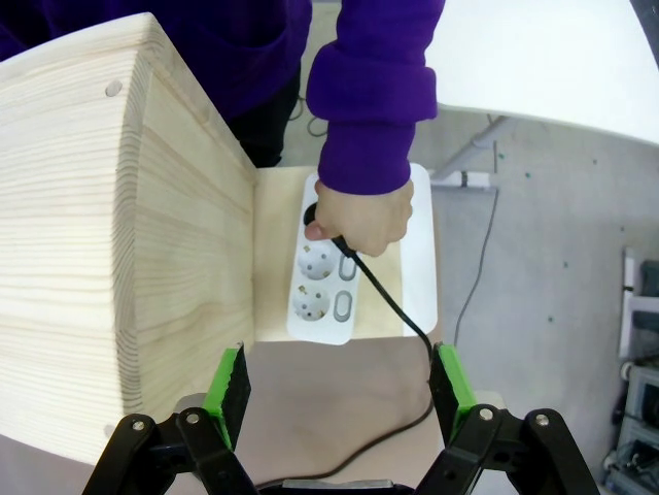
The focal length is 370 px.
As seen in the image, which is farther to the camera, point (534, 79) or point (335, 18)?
point (335, 18)

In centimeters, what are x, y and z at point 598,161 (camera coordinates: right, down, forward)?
(128.3, -45.0, 140.8)

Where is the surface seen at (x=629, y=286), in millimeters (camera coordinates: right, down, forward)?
(1424, 145, 1354)

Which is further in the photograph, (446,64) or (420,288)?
(446,64)

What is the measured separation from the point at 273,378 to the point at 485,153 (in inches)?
52.12

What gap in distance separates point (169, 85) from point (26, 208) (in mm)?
92

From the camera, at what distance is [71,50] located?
124 millimetres

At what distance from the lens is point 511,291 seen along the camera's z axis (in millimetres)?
1381

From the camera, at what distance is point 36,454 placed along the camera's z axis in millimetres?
441

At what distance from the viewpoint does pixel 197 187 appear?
0.724 ft

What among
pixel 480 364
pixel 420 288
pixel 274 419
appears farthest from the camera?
pixel 480 364

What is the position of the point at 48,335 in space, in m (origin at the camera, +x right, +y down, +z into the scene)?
(-0.117, 0.033, 0.121)

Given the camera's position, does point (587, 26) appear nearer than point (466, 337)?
Yes

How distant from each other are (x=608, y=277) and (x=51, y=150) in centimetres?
189.4

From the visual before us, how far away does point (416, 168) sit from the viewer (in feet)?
1.378

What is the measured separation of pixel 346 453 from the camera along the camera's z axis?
45.5cm

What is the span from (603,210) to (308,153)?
137.4 cm

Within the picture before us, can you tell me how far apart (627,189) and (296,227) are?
1838 millimetres

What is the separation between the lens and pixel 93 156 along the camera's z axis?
0.406 ft

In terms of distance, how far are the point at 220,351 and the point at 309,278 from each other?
0.431ft

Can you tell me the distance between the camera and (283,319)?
1.346 ft

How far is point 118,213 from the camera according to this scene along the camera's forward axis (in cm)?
12.7

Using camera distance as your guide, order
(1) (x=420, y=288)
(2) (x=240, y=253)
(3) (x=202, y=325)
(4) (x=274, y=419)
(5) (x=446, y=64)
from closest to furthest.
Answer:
(3) (x=202, y=325) → (2) (x=240, y=253) → (1) (x=420, y=288) → (4) (x=274, y=419) → (5) (x=446, y=64)
